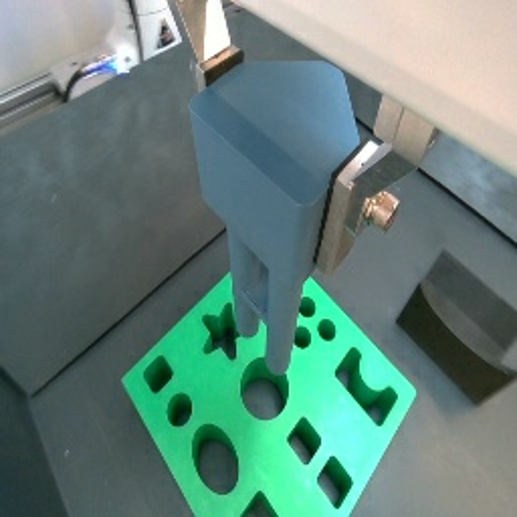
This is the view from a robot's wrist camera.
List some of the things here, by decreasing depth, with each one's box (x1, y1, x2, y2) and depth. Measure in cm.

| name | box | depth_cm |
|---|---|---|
| black curved block | [398, 252, 517, 404] | 40.1 |
| green shape sorting board | [123, 275, 416, 517] | 33.6 |

